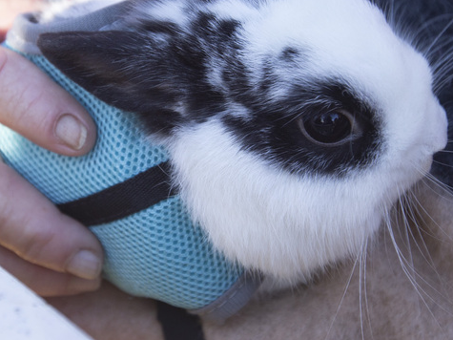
Query: What distance is there between the blue mesh harness @ column 123, row 196 and the black and white rabbit @ column 259, row 102? No need to be exact.
Result: ~0.05 meters
Query: Estimate how far from the lens the black and white rabbit @ column 259, row 102 is. No need to be exact.
Result: ~0.24 meters
